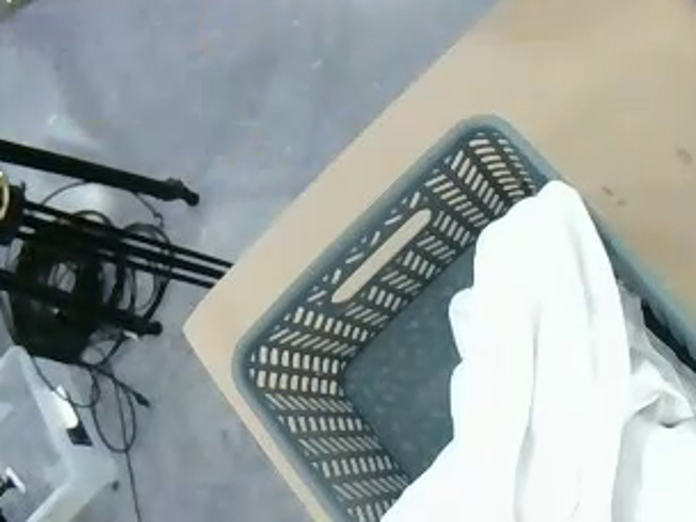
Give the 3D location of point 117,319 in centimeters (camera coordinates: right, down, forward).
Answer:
(-48.3, 11.1, 168.7)

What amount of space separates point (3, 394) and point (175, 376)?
0.49m

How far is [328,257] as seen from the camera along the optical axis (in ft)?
1.57

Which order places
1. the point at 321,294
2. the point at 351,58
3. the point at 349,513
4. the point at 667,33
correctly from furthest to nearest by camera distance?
1. the point at 351,58
2. the point at 667,33
3. the point at 321,294
4. the point at 349,513

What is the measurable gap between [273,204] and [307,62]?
31.9 cm

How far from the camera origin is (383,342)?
0.59m

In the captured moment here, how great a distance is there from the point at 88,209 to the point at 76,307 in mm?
489

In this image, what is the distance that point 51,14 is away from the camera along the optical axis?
7.299 feet

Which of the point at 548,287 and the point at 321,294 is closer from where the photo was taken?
the point at 548,287

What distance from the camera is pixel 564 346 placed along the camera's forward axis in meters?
0.41

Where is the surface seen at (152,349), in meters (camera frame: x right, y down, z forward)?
(-0.440, 0.186, 1.814)

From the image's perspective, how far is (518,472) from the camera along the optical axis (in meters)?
0.42

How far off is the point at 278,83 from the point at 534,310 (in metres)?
1.46

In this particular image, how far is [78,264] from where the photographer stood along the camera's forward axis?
6.339 ft

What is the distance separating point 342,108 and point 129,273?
2.004 ft

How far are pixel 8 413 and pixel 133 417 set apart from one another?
410 mm

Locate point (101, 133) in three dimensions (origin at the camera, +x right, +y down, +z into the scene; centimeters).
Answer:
(-62.1, -32.7, 201.6)

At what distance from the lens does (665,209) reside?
527mm

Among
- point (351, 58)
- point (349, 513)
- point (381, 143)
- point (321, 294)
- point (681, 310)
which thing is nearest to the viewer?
point (681, 310)

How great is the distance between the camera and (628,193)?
541 mm

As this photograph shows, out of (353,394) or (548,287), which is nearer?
(548,287)

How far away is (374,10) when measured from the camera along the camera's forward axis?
1724mm

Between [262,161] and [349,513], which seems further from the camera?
[262,161]
